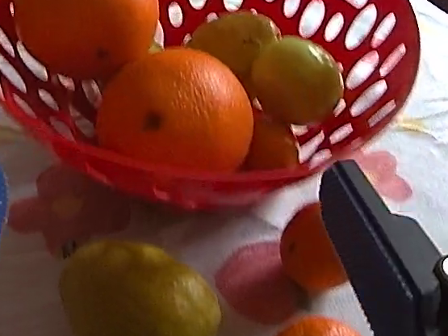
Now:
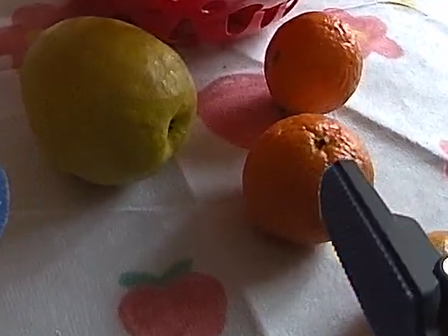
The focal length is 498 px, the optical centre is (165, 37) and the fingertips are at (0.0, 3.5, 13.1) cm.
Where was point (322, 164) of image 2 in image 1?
out of view
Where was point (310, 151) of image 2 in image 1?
out of view
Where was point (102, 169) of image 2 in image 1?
out of view
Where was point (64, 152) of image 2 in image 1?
out of view
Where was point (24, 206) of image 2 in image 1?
out of view
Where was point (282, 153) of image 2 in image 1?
out of view
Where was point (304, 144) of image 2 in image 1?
out of view
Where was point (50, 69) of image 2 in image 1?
[91, 301]
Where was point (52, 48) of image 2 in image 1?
[90, 279]
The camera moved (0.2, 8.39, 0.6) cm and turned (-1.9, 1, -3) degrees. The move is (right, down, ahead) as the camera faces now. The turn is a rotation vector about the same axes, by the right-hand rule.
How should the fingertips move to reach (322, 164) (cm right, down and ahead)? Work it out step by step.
Match in image 1: out of view, so can't triangulate
Depth by eye ≈ 14.6 cm
Right of the camera ≈ 4.9 cm
Down from the camera ≈ 4.0 cm
Offset = (right, down, depth) - fingertips = (4.9, 4.0, 14.6) - (0.0, 3.5, 13.1) = (4.9, 0.5, 1.5) cm
Is that point where the fingertips would close? maybe
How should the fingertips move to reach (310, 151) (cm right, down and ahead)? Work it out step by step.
Match in image 1: out of view, so can't triangulate
Depth by eye ≈ 14.9 cm
Right of the camera ≈ 4.5 cm
Down from the camera ≈ 3.6 cm
Offset = (right, down, depth) - fingertips = (4.5, 3.6, 14.9) - (0.0, 3.5, 13.1) = (4.5, 0.1, 1.8) cm
Is that point where the fingertips would close? no
